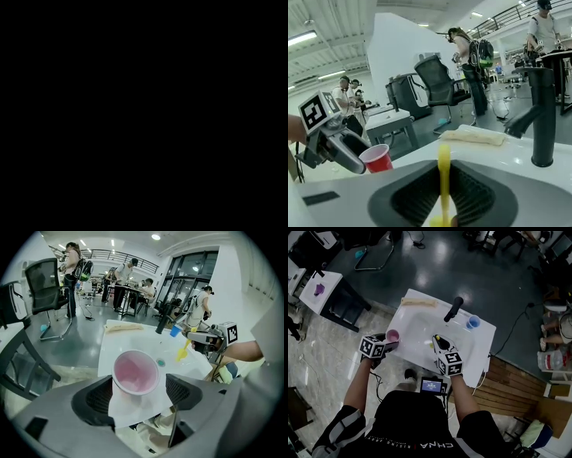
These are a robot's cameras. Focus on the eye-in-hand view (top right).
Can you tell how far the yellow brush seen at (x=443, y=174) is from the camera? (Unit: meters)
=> It's about 0.094 meters away.
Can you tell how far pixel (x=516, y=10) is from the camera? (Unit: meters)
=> It's about 3.209 meters away.
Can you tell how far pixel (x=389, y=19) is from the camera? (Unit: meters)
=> It's about 3.083 meters away.
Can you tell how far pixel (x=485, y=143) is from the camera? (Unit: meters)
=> It's about 0.299 meters away.
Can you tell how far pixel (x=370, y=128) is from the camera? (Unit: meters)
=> It's about 0.970 meters away.
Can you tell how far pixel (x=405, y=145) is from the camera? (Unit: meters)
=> It's about 1.283 meters away.
